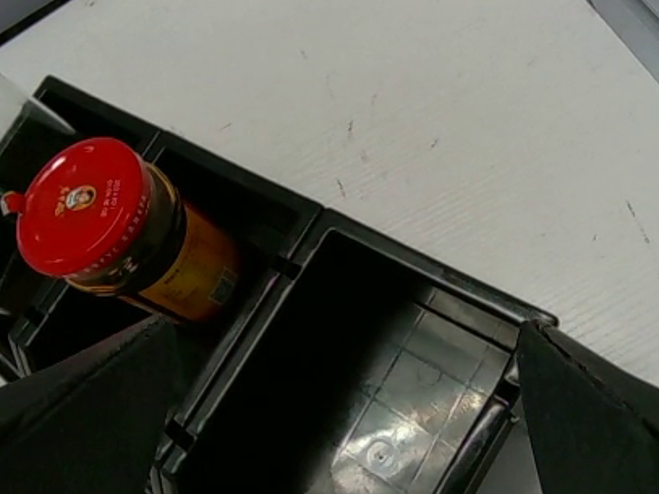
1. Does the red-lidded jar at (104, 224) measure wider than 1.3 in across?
Yes.
